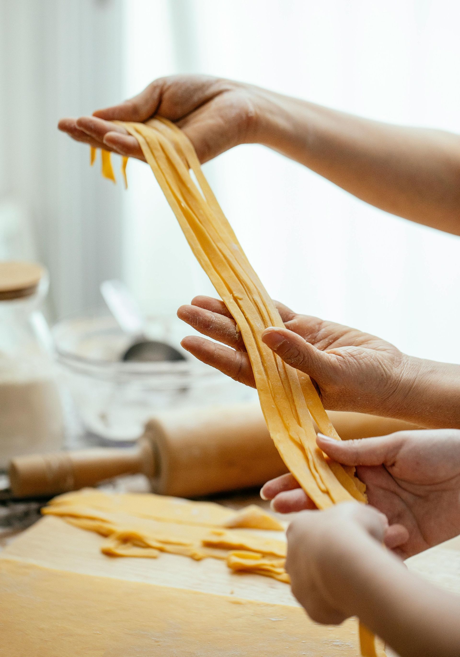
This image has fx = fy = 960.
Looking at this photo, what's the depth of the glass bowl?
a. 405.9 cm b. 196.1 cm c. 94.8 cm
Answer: c
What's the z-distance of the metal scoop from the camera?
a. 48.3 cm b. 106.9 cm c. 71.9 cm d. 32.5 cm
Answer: b
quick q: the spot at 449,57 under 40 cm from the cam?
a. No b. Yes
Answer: a
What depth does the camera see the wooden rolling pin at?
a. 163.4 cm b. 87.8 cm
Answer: b
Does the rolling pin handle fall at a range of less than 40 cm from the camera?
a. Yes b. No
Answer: b
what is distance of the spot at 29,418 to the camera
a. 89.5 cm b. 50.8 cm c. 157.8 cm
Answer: a
